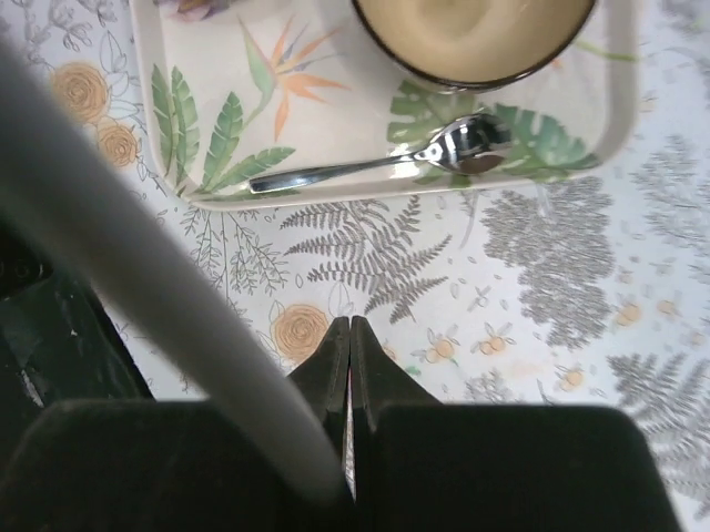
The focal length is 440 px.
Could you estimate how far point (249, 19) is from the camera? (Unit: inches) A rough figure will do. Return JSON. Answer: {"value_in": 11}
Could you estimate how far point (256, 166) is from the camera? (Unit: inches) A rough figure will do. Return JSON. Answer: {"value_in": 11}
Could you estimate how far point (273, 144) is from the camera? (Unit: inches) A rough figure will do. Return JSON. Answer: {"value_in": 11}
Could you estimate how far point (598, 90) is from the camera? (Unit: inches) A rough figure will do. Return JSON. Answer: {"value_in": 11}
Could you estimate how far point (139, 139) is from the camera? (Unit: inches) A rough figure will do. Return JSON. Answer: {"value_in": 11}
